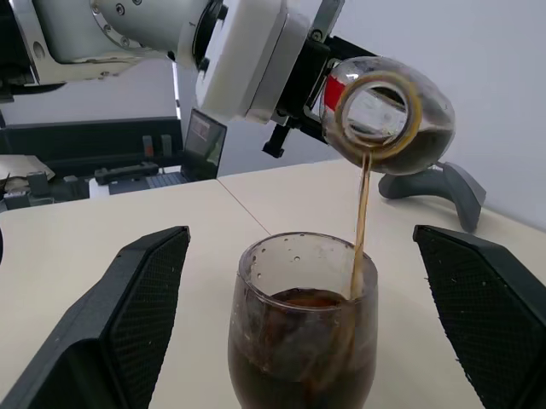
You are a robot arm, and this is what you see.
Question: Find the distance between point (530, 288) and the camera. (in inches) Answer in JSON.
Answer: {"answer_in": 2.5}

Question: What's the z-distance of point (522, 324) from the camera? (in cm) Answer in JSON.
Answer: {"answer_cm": 6.1}

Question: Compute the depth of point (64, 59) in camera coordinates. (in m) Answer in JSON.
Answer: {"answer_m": 0.196}

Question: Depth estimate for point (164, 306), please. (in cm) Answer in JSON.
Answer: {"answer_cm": 8.0}

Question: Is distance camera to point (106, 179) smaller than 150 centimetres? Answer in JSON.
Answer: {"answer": true}

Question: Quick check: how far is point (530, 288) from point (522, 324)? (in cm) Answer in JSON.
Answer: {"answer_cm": 0.7}

